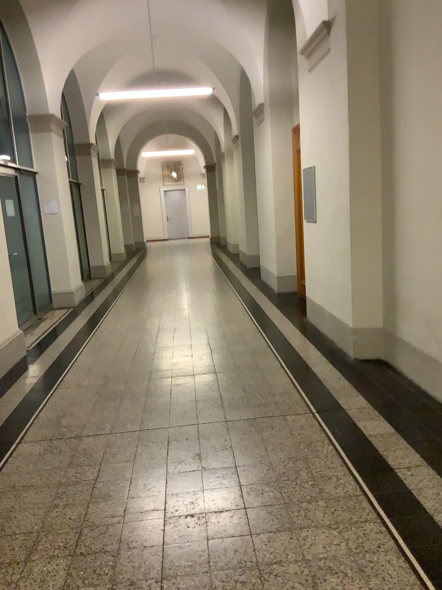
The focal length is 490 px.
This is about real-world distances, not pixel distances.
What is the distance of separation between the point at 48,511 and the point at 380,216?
3.36 m

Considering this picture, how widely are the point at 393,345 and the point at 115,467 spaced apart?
2.53 metres

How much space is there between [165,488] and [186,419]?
0.86 meters

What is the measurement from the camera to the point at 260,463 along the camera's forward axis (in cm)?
282

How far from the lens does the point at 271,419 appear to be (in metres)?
3.38

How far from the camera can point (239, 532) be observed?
7.37 ft

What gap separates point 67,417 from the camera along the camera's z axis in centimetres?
362

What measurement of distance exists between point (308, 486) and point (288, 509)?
8.8 inches

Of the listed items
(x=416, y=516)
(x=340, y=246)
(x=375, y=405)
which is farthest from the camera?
(x=340, y=246)

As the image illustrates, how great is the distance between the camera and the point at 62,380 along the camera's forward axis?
4.42 metres

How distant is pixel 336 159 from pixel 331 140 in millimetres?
192

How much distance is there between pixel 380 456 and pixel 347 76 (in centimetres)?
305

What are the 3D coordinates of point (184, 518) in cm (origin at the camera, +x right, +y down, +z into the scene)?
(-17, 111, 237)

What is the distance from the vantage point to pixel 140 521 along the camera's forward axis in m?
2.37

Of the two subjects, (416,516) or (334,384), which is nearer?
(416,516)

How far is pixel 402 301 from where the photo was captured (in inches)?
156

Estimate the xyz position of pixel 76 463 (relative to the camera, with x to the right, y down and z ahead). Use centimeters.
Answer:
(-86, 105, 294)

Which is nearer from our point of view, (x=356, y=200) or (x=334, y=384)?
(x=334, y=384)

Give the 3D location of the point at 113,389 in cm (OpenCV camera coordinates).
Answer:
(-90, 85, 412)

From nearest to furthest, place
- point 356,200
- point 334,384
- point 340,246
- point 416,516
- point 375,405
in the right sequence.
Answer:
point 416,516 → point 375,405 → point 334,384 → point 356,200 → point 340,246

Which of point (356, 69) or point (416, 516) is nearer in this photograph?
point (416, 516)

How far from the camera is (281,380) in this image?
13.4ft

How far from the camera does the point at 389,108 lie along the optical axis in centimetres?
394
